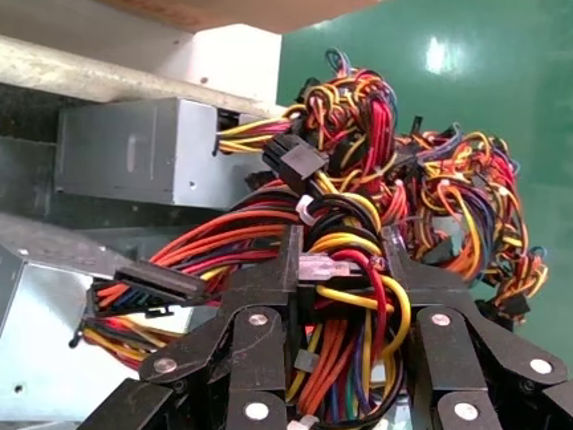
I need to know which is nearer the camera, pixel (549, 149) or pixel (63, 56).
pixel (63, 56)
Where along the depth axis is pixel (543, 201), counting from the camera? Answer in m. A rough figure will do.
2.6
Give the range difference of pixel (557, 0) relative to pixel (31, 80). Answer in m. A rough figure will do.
2.1
